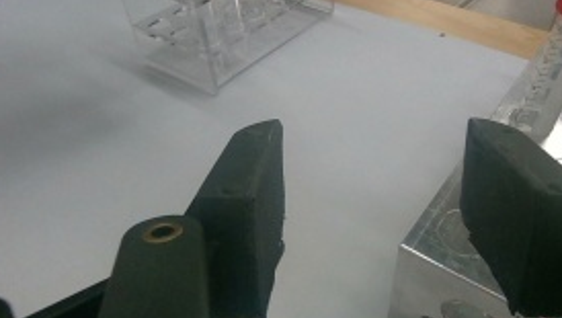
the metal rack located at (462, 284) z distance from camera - 13.0 centimeters
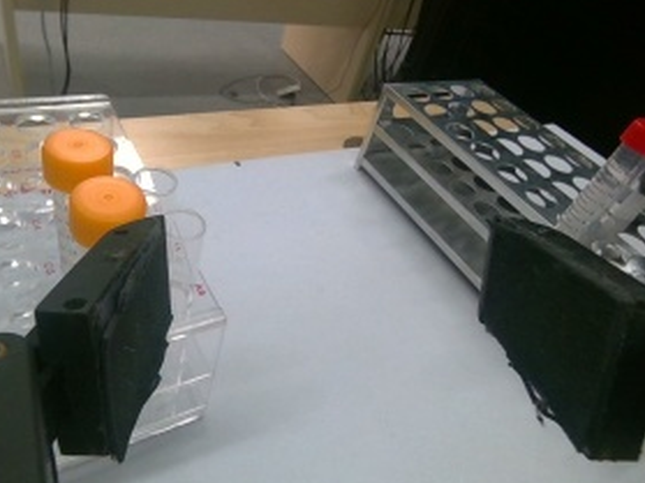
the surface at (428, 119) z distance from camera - 33.9 centimeters
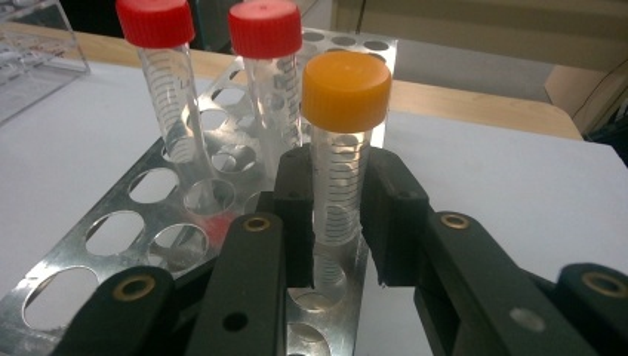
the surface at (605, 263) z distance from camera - 19.8 centimeters
